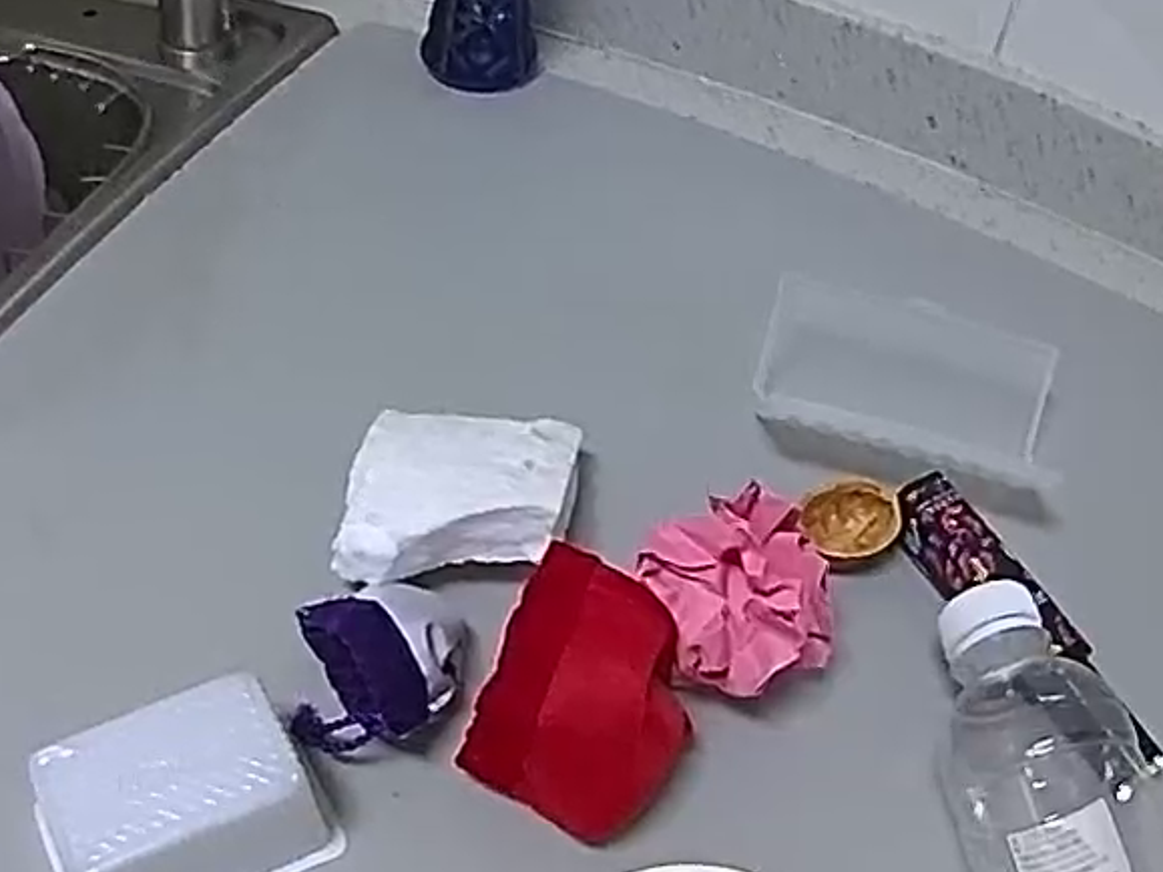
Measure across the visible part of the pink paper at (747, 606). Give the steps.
True size: about 5.2 cm
Edges: (709, 510), (776, 677)
Size in the image = sqrt((776 - 709)^2 + (677 - 510)^2) = 180 px
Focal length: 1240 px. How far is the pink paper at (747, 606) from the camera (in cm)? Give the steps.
Depth = focal length * true size / size in the image = 1240 * 5.2 / 180 = 35.8 cm
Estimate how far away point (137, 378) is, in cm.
42.8
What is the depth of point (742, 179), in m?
0.53
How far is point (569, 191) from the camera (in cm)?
51.0
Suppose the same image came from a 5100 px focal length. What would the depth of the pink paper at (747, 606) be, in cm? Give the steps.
Depth = focal length * true size / size in the image = 5100 * 5.2 / 180 = 147.3 cm
